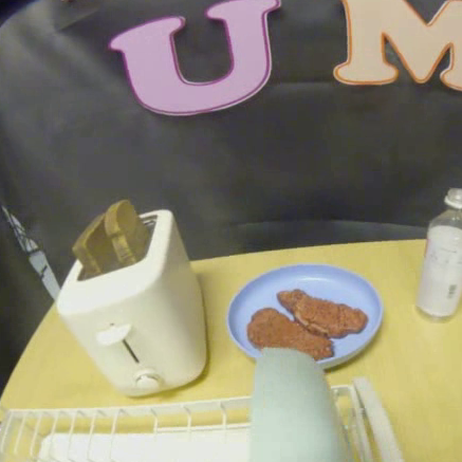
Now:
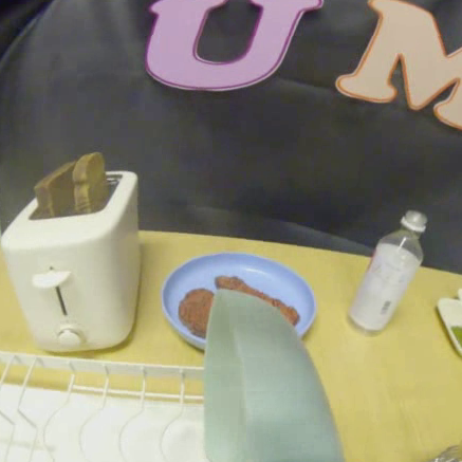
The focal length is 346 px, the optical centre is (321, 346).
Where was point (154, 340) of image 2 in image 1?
[230, 369]
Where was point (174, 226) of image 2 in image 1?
[225, 250]
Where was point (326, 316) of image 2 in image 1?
[394, 311]
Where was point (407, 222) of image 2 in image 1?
[451, 201]
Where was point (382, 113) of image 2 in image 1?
[392, 94]
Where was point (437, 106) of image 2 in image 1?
[442, 75]
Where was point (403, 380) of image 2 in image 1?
out of view
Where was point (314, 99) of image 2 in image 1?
[319, 95]
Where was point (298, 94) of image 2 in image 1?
[302, 94]
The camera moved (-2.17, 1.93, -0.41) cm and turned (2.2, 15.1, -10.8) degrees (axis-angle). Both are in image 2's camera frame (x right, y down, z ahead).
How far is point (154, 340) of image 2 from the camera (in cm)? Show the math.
In image 1: (230, 369)
Lens distortion: too large to triangulate
Depth ≈ 36.3 cm
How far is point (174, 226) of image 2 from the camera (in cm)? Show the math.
In image 1: (225, 250)
Lens distortion: too large to triangulate
Depth ≈ 66.3 cm
